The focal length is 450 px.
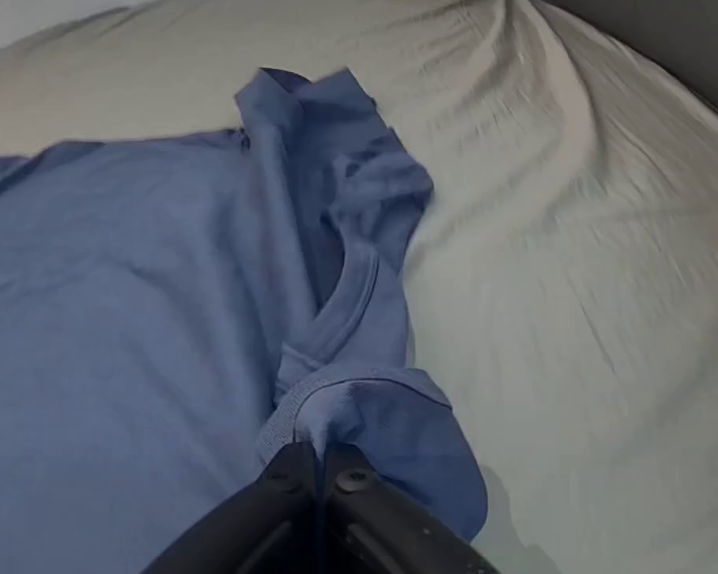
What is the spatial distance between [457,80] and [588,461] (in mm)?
435

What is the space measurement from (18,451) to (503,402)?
281 mm

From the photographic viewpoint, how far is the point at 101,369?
242 mm

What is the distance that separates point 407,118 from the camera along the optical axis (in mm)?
423

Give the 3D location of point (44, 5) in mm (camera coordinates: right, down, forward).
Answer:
(-936, -835, 936)

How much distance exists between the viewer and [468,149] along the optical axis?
0.38 meters

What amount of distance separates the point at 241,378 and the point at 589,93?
1.601 feet

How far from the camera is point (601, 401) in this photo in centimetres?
22.1

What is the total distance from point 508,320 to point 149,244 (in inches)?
10.00

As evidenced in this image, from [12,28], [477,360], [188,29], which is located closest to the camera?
[477,360]

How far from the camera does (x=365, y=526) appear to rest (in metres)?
0.08

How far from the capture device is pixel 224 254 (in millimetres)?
290

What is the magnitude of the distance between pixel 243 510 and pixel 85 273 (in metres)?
0.29

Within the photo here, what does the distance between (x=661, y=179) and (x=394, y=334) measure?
0.985 ft

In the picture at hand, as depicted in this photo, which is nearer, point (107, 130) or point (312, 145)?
point (312, 145)

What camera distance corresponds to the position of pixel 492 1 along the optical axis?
746 mm

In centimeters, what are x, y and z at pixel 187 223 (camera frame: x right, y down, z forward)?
(-12.8, -4.7, 31.6)

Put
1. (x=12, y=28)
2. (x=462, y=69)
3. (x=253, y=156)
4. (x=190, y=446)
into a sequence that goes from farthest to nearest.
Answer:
1. (x=12, y=28)
2. (x=462, y=69)
3. (x=253, y=156)
4. (x=190, y=446)

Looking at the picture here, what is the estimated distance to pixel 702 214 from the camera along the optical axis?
31.1 centimetres

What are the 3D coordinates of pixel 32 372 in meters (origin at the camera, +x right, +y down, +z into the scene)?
(-0.214, 0.061, 0.242)

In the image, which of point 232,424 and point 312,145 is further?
point 312,145

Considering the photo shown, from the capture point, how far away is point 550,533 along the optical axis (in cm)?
17.9

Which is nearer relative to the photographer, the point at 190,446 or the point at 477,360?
the point at 190,446
